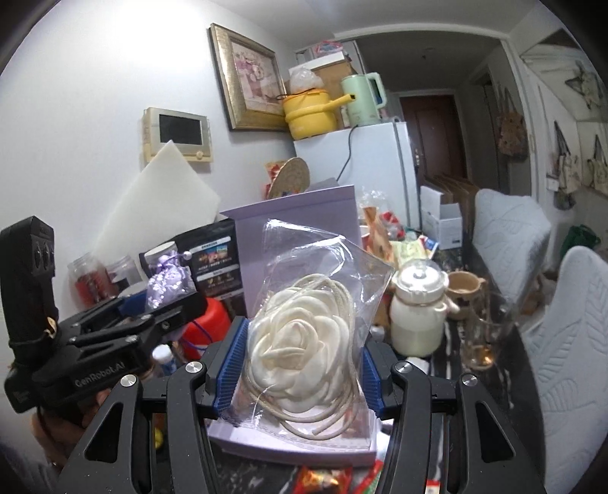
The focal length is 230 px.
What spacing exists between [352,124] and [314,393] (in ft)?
3.48

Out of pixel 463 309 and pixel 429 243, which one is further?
pixel 429 243

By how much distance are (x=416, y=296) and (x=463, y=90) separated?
372.1 cm

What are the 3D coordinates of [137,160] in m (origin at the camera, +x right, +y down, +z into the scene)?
(-0.387, -0.236, 0.426)

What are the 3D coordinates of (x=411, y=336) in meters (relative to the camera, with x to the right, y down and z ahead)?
(0.179, 0.122, 0.329)

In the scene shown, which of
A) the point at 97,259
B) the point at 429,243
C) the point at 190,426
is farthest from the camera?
the point at 429,243

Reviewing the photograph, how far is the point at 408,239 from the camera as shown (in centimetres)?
72.9

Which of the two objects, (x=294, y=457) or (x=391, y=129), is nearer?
(x=294, y=457)

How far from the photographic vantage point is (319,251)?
129 mm

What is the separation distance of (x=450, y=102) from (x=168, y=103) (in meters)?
3.86

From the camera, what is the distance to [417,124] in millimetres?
2871

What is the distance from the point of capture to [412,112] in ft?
9.23

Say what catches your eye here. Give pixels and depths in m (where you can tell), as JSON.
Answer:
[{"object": "glass", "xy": [483, 342]}, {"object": "white lidded pot", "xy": [418, 312], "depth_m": 0.309}]

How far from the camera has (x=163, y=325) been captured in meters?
0.12

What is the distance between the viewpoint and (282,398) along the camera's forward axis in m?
0.10

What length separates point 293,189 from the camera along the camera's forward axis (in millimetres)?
707

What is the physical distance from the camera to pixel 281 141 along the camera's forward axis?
1.05 meters

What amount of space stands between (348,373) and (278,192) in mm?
593
